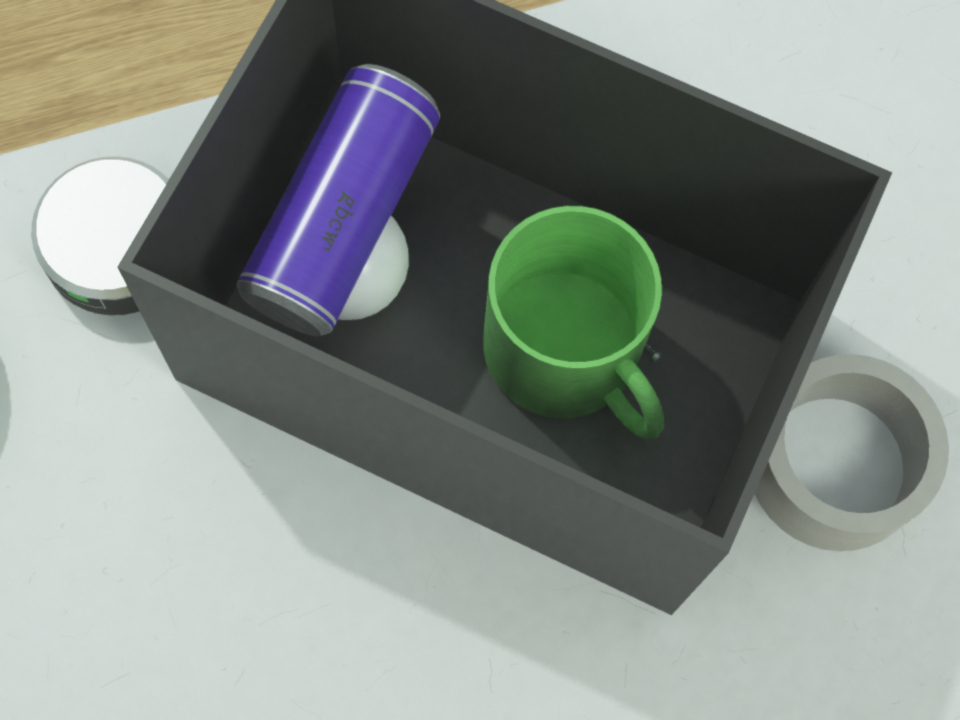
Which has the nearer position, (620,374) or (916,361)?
(620,374)

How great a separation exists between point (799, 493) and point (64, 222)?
1.380ft

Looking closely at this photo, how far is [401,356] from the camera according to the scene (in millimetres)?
873

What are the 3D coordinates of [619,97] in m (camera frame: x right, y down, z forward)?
(0.069, -0.130, 0.776)

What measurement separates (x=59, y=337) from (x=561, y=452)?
0.940ft

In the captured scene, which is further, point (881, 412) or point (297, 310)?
point (881, 412)

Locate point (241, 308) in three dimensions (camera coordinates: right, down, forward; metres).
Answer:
(-0.134, -0.029, 0.880)

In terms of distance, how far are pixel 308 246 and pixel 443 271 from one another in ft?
0.455

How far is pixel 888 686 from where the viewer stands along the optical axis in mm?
827

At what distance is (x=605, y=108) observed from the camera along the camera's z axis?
0.792 m

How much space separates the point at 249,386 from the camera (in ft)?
2.627

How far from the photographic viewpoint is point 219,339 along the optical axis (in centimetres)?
74.1

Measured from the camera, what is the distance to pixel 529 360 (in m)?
0.785

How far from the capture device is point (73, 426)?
0.859 metres

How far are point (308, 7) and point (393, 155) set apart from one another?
0.283 ft

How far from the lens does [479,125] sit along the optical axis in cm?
87.4

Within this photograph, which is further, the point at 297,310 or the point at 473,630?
the point at 473,630

